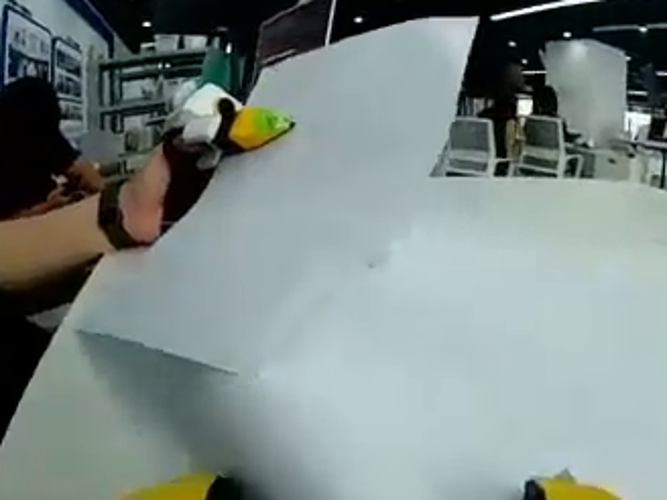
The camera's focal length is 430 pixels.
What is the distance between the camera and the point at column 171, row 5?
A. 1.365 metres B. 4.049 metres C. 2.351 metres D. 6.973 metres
A
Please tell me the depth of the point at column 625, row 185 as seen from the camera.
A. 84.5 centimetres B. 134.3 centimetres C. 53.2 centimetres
A
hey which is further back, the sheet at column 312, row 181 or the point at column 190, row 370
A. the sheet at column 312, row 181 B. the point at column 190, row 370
A
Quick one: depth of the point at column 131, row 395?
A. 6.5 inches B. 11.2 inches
A
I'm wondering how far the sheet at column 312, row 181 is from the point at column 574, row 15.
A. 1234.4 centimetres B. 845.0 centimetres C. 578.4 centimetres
C
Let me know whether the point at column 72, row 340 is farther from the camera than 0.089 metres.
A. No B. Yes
B
